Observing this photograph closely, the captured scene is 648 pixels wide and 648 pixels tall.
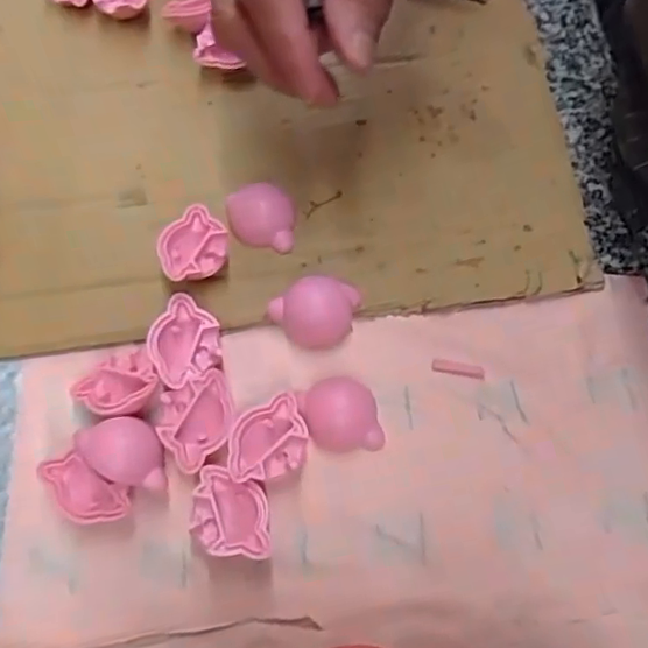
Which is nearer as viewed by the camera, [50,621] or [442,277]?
[50,621]

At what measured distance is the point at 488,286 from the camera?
0.908 ft

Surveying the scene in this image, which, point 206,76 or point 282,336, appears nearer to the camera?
point 282,336

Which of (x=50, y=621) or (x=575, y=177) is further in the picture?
(x=575, y=177)

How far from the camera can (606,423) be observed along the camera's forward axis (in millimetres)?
256

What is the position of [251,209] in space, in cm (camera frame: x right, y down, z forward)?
(-3.1, -5.0, 28.3)

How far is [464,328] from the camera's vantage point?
272mm

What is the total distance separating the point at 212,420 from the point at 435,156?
0.16m

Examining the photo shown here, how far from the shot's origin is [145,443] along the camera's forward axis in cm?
24.2

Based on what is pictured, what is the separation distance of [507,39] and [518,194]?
96mm

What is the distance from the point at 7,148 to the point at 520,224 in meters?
0.24

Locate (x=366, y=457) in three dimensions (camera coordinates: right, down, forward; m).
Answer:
(0.016, 0.052, 0.254)

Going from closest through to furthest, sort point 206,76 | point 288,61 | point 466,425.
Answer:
point 288,61
point 466,425
point 206,76

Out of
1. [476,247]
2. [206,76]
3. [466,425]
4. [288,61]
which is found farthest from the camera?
[206,76]

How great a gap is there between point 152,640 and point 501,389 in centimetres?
16.0

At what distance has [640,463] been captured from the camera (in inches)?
9.80

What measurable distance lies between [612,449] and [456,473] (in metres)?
0.06

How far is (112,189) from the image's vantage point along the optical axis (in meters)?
0.29

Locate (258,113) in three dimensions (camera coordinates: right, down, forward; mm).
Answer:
(-31, -100, 312)

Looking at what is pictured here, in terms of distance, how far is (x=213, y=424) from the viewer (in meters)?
0.25

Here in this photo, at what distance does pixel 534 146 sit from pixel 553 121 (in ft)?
0.06

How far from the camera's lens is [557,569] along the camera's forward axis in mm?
238

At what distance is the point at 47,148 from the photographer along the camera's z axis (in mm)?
310
